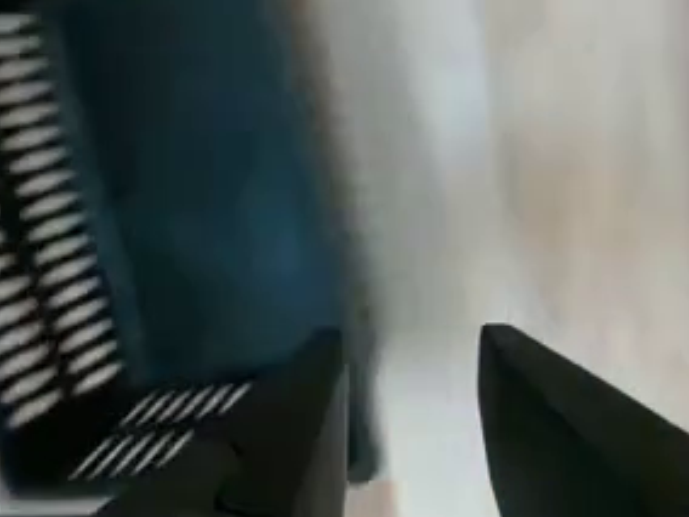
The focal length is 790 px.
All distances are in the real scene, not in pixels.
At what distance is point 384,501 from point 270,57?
0.14 metres

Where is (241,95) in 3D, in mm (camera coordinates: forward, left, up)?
(231, 31, 48)

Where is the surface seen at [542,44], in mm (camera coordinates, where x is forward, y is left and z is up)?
(200, -51, 55)

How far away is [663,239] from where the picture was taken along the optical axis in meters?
0.20

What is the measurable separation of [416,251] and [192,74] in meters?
0.09

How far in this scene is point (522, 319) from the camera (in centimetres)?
21.7

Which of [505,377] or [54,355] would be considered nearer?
[505,377]

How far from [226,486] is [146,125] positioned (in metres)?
0.20

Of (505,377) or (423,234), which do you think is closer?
(505,377)

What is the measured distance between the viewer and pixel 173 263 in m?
0.25

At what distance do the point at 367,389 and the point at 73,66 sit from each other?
137mm

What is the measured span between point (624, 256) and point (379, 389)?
7.9 cm

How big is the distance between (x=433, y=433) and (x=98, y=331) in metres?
0.11

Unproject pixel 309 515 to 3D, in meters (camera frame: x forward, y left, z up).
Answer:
(0.070, 0.003, -0.023)

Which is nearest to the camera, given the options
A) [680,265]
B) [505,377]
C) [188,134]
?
[505,377]

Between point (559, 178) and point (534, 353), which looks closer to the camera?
point (534, 353)

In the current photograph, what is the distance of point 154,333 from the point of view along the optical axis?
256 mm

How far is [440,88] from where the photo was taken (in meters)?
0.21

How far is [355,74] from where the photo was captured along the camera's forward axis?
219mm

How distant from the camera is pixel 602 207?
0.20 m

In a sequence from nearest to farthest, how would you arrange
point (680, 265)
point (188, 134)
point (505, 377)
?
point (505, 377) < point (680, 265) < point (188, 134)

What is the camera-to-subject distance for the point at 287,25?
22.2 centimetres

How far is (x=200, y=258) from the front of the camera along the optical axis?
0.805 ft
